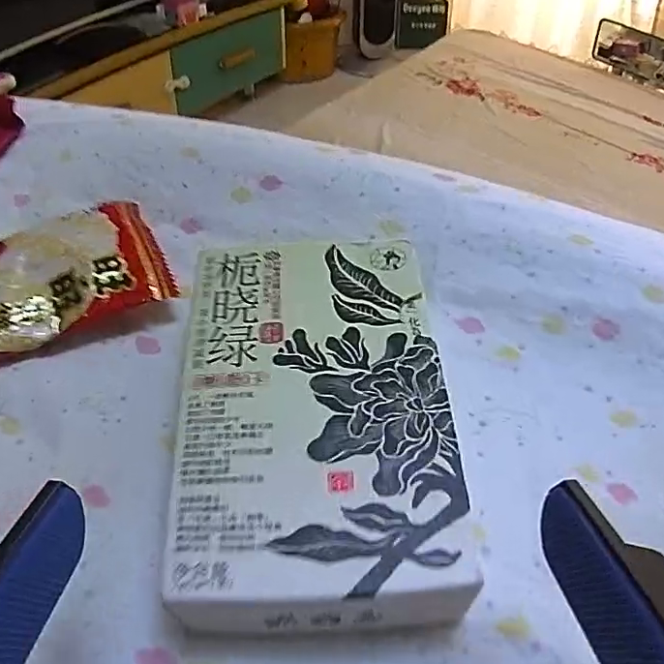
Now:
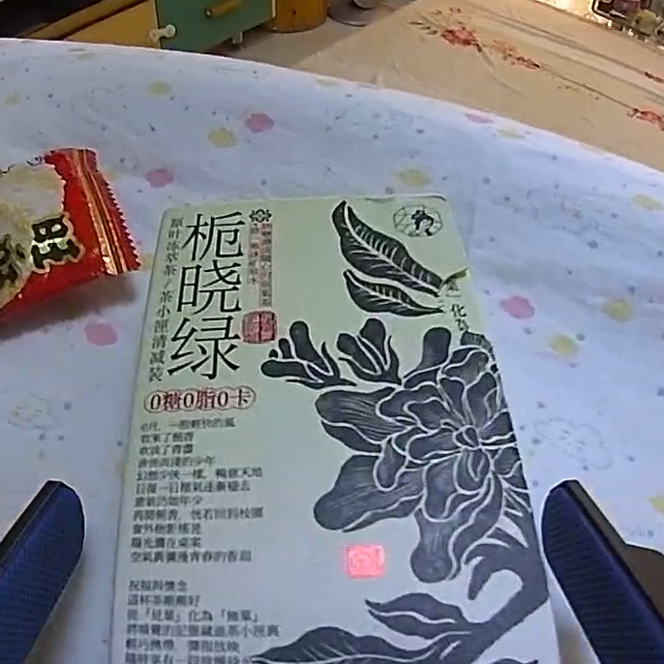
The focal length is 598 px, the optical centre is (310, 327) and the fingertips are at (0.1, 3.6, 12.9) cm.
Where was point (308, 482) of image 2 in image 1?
[304, 432]
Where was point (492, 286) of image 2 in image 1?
[451, 309]
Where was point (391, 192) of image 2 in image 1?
[372, 237]
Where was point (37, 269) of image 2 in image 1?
[98, 295]
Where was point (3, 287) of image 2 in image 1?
[70, 308]
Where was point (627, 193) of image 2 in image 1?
[563, 233]
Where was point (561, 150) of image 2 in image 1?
[510, 201]
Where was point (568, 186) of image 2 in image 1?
[513, 230]
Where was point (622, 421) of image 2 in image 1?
[555, 411]
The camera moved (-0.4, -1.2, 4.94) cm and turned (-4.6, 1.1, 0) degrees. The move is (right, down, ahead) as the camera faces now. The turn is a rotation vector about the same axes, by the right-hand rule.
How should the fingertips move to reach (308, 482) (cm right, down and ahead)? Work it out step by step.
Same point in image 1: (304, 432)
Lens distortion: small
With the camera's turn undone = (304, 432) rotated by (4.6, -1.1, 0) degrees = (293, 383)
Disparity in y = 383 - 482 = -99 px
Pixels from centre = 383 - 327 = 56 px
Depth = (focal length × move down - pixels from centre × move ahead) / disparity = (598 × (-1.2) - 56 × 4.94) / (-99) = (-717.6 - 276.64) / (-99) = -994.24 / (-99) = 10.0 cm
Right of the camera = (x - centre x) × depth / focal length = (308 - 310) × 10.0 / 598 = 0.0 cm
Down from the camera = (y - centre y) × depth / focal length = (482 - 327) × 10.0 / 598 = 2.6 cm
From the fingertips = (right, down, depth) - fingertips = (0.0, 2.6, 10.0) - (0.1, 3.6, 12.9) = (-0.1, -1.0, -2.9) cm
Between the fingers? maybe
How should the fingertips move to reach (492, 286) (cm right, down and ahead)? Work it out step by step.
Same point in image 1: (451, 309)
Lens distortion: small
With the camera's turn undone = (451, 309) rotated by (4.6, -1.1, 0) degrees = (440, 261)
Disparity in x = 440 - 492 = -52 px
Pixels from centre = 440 - 310 = 130 px
Depth = (focal length × move right - pixels from centre × move ahead) / disparity = (598 × (-0.4) - 130 × 4.94) / (-52) = (-239.2 - 642.2) / (-52) = -881.4 / (-52) = 16.9 cm
Right of the camera ≈ 5.3 cm
Down from the camera ≈ -1.2 cm
From the fingertips = (right, down, depth) - fingertips = (5.3, -1.2, 16.9) - (0.1, 3.6, 12.9) = (5.2, -4.8, 4.0) cm
Between the fingers? no
